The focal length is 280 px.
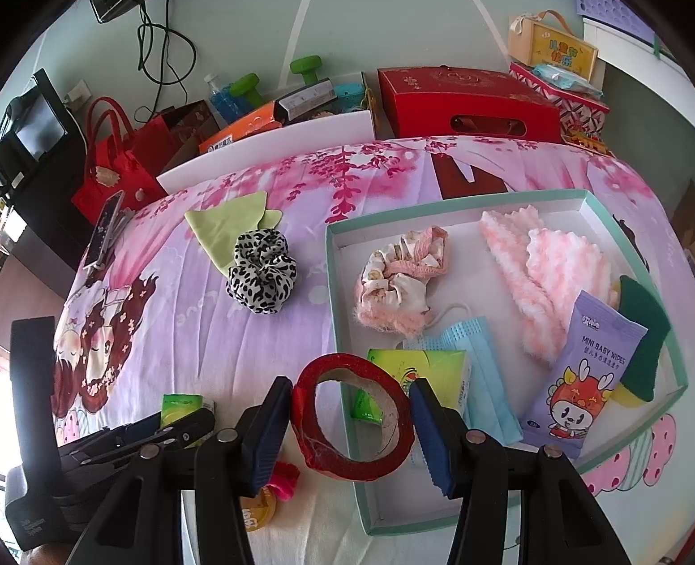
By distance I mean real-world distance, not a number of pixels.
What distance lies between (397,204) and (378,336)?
0.481 feet

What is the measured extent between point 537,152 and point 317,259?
1.148ft

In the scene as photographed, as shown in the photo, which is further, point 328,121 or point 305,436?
point 328,121

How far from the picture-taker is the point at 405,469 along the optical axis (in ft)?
0.469

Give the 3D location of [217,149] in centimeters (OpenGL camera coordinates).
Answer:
(-21.7, 23.1, -39.2)

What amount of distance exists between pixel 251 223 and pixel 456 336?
25.0cm

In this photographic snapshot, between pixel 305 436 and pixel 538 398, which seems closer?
pixel 305 436

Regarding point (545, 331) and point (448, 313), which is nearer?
point (545, 331)

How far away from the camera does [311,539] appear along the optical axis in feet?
0.401

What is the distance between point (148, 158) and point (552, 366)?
0.659 meters

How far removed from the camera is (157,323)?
0.820 feet

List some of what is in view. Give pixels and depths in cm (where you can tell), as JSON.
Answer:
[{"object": "pink fluffy cloth", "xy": [548, 281], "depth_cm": 16.1}, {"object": "red tape roll", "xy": [351, 424], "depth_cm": 14.8}, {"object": "pink scrunchie", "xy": [401, 277], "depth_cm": 19.2}, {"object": "green sponge", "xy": [642, 335]}, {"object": "teal-rimmed tray", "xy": [338, 308], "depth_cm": 20.0}, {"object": "blue face mask", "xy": [486, 366], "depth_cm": 14.9}]

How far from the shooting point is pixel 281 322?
0.222m

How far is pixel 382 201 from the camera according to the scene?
0.283 meters

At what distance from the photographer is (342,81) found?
21.26 inches

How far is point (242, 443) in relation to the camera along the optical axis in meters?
0.066

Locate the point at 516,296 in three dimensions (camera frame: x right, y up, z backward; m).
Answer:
(0.125, -0.007, -0.177)

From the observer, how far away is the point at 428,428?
0.079 m
